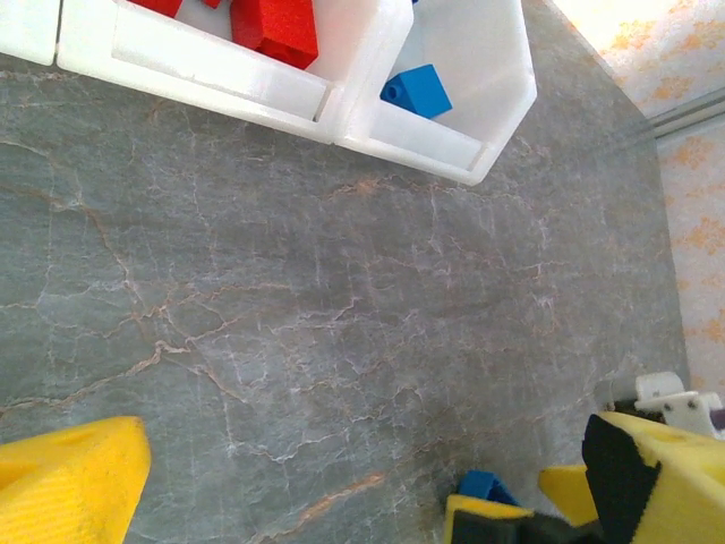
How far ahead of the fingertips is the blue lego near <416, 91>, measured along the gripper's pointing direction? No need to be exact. 22 centimeters
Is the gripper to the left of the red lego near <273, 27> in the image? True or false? false
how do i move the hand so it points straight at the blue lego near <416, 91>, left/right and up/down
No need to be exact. 3 centimeters right; 5 centimeters up
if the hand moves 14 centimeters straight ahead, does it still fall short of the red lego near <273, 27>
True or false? true
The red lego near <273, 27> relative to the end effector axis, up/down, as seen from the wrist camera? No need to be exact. 9 centimeters up
